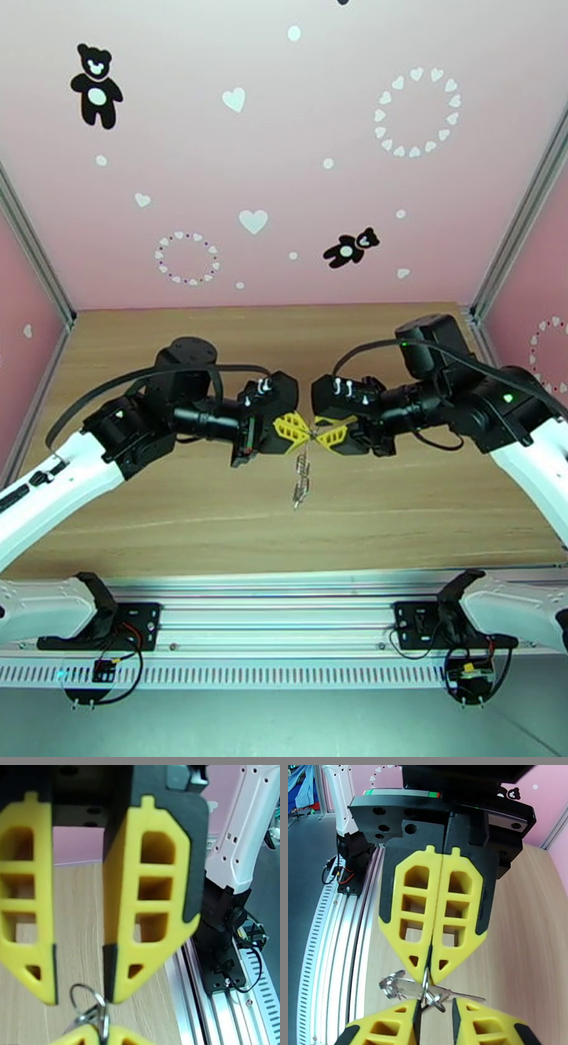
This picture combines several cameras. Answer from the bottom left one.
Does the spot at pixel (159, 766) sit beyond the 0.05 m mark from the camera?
Yes.
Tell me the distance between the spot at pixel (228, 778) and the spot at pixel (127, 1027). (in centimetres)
It comes to 57.5 cm.
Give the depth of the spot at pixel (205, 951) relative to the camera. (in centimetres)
Approximately 49.4 cm.
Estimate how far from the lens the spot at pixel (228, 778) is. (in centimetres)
65.9 cm.
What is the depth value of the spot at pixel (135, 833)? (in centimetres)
Looks like 8.9 cm.
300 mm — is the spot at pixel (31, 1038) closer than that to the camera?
No.
